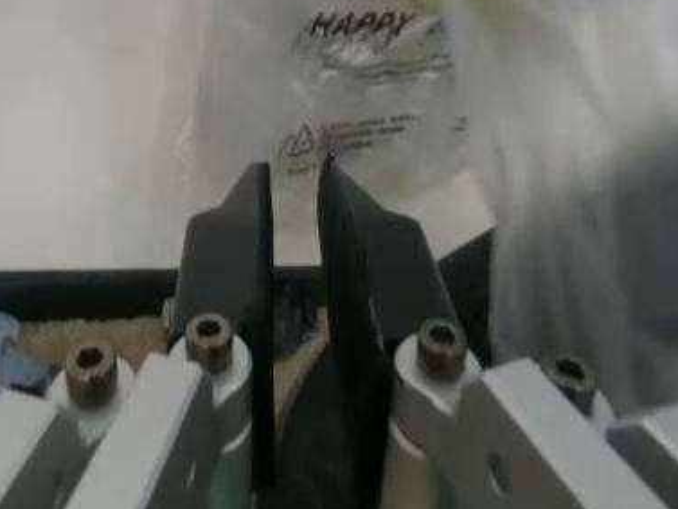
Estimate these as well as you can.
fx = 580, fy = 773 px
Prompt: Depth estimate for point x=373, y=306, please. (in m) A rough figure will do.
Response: It's 0.10 m away.

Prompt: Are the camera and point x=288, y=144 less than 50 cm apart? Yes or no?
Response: Yes.

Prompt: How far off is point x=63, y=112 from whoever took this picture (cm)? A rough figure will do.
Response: 36 cm or so.

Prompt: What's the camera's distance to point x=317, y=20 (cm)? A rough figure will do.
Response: Maybe 33 cm.

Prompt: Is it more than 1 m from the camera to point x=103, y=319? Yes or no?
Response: No.

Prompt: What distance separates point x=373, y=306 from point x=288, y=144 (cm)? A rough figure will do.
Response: Approximately 27 cm.

